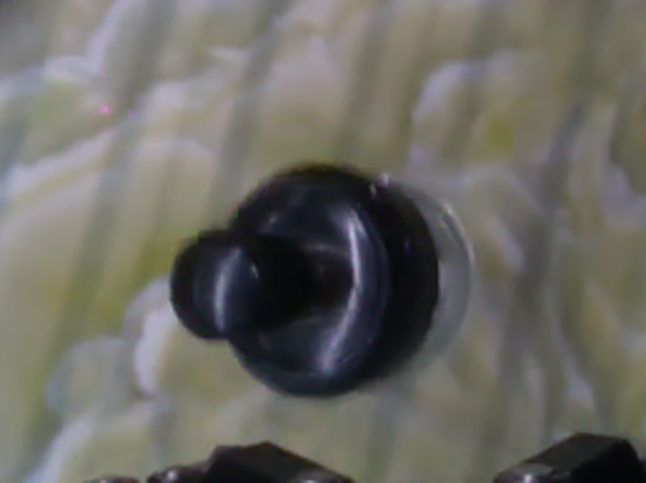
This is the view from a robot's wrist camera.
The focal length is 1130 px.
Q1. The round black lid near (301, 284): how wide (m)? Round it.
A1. About 0.06 meters.

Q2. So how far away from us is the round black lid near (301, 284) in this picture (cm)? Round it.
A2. About 29 centimeters.

